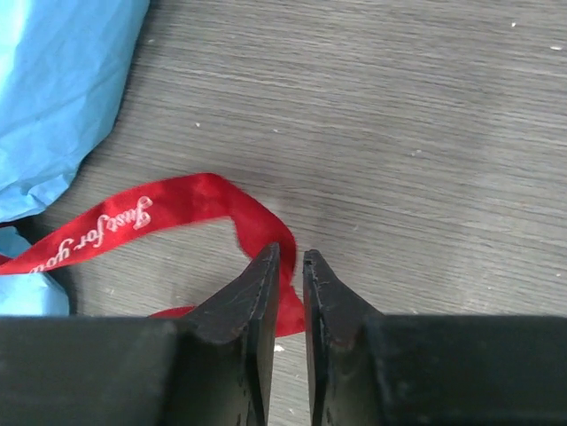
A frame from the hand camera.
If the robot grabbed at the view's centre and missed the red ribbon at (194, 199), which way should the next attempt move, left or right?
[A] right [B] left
B
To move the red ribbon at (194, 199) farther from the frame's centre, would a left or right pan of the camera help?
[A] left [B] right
B
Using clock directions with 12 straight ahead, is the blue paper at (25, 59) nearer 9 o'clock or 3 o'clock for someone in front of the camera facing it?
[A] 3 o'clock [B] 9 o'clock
A
